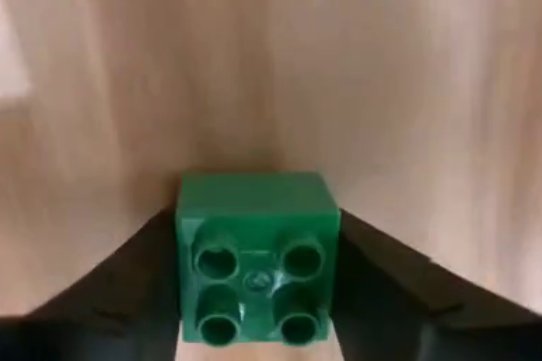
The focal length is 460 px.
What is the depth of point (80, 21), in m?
0.09
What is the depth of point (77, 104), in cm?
9.8
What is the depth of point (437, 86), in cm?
10.6
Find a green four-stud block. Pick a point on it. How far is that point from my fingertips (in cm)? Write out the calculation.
Where the fingertips would meet: pixel (257, 224), depth ≈ 10.9 cm
Green four-stud block: pixel (258, 218), depth ≈ 8.6 cm
Forward = object depth − fingertip depth = 8.6 − 10.9 = -2.3 cm
Right of the fingertips ≈ -0.2 cm
Down from the fingertips ≈ -0.5 cm
Straight-line distance = √(forward² + right² + down²) = √((-2.3)² + (-0.2)² + (-0.5)²) = 2.4 cm
